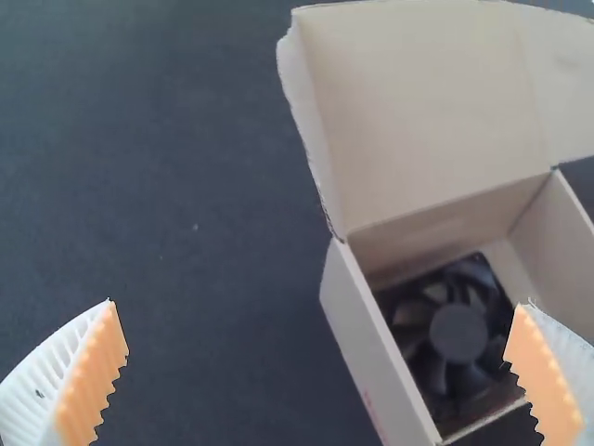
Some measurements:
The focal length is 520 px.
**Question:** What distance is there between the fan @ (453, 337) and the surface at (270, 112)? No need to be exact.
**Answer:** My estimate is 26 cm.

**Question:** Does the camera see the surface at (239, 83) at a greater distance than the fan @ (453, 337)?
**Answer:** Yes.

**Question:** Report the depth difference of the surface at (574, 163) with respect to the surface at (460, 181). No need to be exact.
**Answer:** The surface at (574, 163) is 16 cm farther back.

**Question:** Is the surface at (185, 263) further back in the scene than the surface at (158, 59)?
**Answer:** No.

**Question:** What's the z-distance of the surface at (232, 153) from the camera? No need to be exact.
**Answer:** The surface at (232, 153) sits about 42 cm away.

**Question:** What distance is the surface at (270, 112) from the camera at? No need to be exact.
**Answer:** About 45 cm from the camera.

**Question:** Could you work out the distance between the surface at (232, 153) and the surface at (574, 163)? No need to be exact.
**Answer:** Around 34 cm, point to point.

